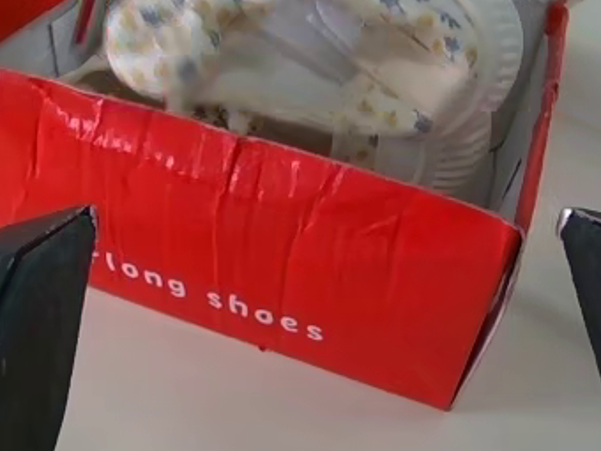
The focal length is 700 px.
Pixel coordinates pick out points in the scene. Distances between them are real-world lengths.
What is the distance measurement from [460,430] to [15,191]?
0.15 metres

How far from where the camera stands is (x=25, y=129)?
20.2cm

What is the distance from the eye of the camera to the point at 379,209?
18.0cm

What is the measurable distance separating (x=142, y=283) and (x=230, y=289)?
0.03 m

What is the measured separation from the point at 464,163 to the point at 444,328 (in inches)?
3.18

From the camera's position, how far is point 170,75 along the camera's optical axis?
8.19 inches

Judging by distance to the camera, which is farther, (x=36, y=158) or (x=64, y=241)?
(x=36, y=158)

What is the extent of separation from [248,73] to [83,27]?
9.5 cm

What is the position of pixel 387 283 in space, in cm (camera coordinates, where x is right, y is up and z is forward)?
(2.4, -1.6, 19.3)

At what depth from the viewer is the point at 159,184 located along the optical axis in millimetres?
198

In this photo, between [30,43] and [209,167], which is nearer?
[209,167]

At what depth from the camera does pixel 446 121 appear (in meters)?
0.24

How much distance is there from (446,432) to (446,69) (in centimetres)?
11.4

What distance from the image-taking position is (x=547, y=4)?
0.946ft

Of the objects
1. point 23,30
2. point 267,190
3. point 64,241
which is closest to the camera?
point 64,241

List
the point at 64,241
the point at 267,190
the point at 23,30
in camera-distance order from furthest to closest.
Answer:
the point at 23,30 → the point at 267,190 → the point at 64,241

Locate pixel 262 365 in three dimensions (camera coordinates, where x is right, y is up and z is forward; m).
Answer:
(-0.011, -0.041, 0.209)

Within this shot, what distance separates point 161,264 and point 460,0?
12.8cm

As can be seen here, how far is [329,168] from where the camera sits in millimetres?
178

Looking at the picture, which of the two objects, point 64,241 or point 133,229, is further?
point 133,229

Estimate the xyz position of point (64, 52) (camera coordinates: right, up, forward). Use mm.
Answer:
(-94, 69, 272)

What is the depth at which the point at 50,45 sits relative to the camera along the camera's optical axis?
26.4cm

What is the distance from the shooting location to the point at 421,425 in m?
0.20
